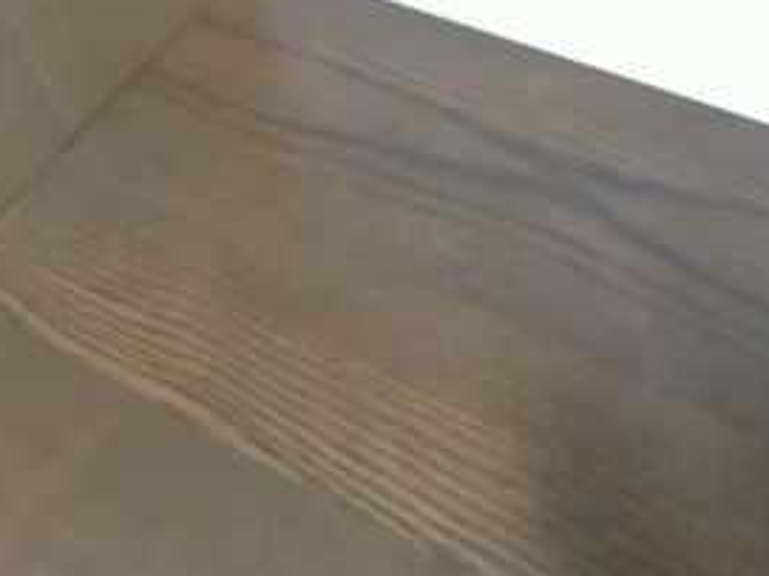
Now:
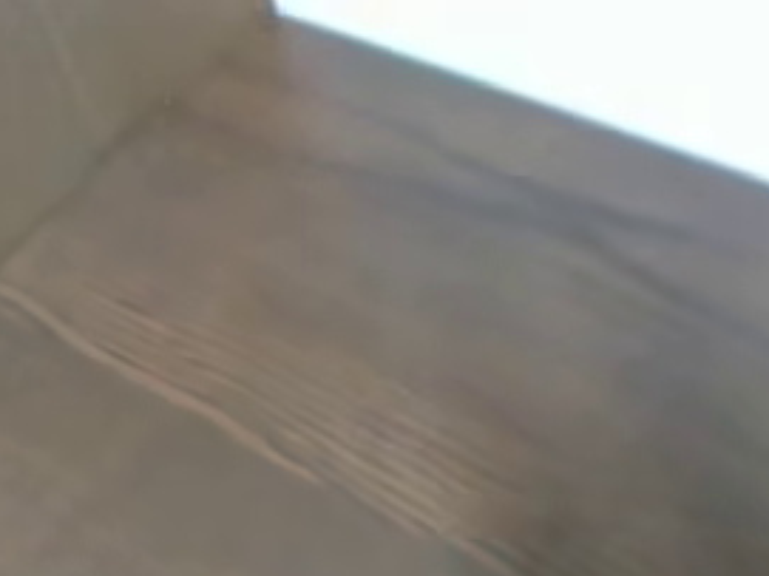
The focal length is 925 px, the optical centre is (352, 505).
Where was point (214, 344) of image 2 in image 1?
[189, 331]
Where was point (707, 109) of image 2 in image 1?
[717, 56]
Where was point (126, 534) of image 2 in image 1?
[98, 538]
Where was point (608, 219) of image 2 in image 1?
[608, 182]
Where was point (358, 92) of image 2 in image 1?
[342, 47]
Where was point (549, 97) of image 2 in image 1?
[546, 47]
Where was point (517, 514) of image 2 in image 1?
[507, 511]
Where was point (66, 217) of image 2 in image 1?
[36, 195]
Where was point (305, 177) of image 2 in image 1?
[284, 144]
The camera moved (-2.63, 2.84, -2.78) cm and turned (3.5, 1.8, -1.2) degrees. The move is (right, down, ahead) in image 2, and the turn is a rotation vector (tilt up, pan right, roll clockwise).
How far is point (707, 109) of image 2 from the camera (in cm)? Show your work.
In image 1: (717, 56)
Lens distortion: small
Corrected for the turn = (717, 56) rotated by (-3.5, -1.8, 1.2) degrees = (683, 136)
Disparity in y = 136 - 109 = 27 px
Pixels from centre = 136 - 505 = -369 px
Depth = (focal length * move down - pixels from centre * move ahead) / disparity = (925 * 2.84 - (-369) * (-2.78)) / 27 = (2627 - 1025.82) / 27 = 1601.18 / 27 = 59.3 cm
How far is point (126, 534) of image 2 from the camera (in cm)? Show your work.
In image 1: (98, 538)
Lens distortion: small
Corrected for the turn = (98, 538) rotated by (-3.5, -1.8, 1.2) degrees = (64, 590)
Disparity in x = 64 - 126 = -62 px
Pixels from centre = 64 - 352 = -288 px
Depth = (focal length * move right - pixels from centre * move ahead) / disparity = (925 * (-2.63) - (-288) * (-2.78)) / (-62) = (-2432.75 - 800.64) / (-62) = -3233.39 / (-62) = 52.2 cm
